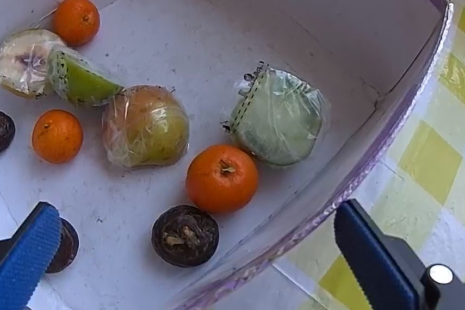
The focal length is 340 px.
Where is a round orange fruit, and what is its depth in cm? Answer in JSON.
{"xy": [222, 179], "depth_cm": 19.5}
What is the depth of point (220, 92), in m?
0.264
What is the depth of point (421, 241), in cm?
20.2
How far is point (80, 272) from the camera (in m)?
0.201
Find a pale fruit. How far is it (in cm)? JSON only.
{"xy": [146, 125], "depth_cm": 21.7}
